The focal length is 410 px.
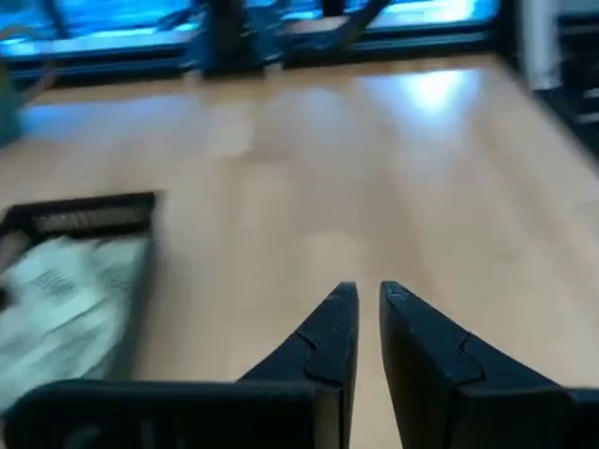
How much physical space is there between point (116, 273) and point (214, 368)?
96 millimetres

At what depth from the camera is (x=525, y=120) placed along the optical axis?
440 millimetres

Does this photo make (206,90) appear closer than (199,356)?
No

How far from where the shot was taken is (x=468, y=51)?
571 mm

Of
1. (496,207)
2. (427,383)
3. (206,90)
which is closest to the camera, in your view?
(427,383)

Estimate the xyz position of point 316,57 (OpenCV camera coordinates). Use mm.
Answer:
(24, -232, 562)

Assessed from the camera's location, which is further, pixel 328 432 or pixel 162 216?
pixel 162 216

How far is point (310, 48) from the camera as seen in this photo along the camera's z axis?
1.824 ft

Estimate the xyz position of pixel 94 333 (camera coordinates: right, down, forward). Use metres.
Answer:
(-0.119, 0.064, 0.239)

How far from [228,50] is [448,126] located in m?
0.296

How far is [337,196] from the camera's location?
1.213ft

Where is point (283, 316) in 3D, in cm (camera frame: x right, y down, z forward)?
(-1.1, 6.4, 28.3)

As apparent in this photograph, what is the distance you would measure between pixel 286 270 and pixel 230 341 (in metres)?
0.069

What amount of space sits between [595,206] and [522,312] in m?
0.146

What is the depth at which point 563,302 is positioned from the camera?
0.274 metres

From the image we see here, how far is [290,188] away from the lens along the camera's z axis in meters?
0.381

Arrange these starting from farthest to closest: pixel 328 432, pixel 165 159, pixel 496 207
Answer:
1. pixel 165 159
2. pixel 496 207
3. pixel 328 432

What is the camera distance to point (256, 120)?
47.5 centimetres

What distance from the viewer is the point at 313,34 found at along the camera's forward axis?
58.3 cm

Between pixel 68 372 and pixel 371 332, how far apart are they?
181 millimetres

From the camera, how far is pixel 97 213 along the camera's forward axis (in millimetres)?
306

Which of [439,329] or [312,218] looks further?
[312,218]

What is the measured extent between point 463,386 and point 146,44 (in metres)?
0.619
